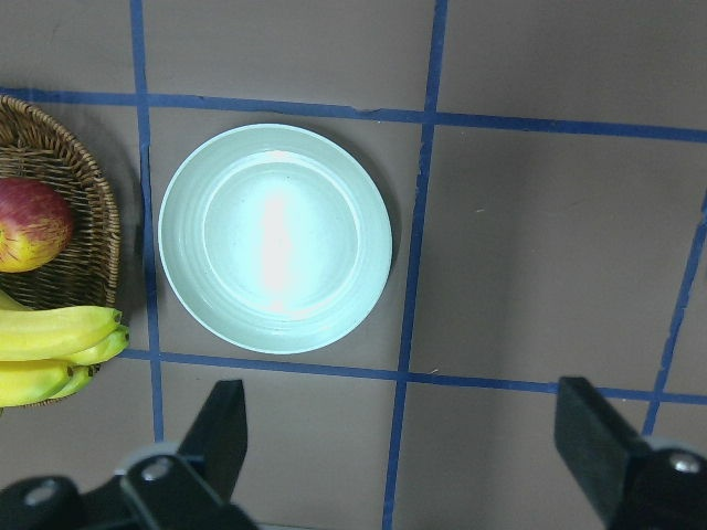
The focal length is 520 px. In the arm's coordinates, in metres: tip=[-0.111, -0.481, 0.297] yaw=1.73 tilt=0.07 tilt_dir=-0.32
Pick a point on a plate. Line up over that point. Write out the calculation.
Plate: pixel (273, 231)
Going straight down, the gripper lands at: (394, 216)
Error right in the image ≈ -0.104 m
Error up in the image ≈ -0.011 m
Image right, in the arm's axes = (cos(yaw), sin(yaw)) = (cos(1.73), sin(1.73)) = (-0.159, 0.987)
Image up, in the arm's axes = (-sin(yaw), cos(yaw)) = (-0.987, -0.159)
Move = error right * image right + error up * image up = -0.104 * (-0.159, 0.987) + (-0.011) * (-0.987, -0.159) = (0.027, -0.101) m
Goal = tip + move = (-0.111, -0.481) + (0.027, -0.101) = (-0.084, -0.582) m
Distance to move = sqrt(0.027^2 + (-0.101)^2) = 0.105 m
Lined up already (within 0.02 m)? 0.105 >= 0.02, so no
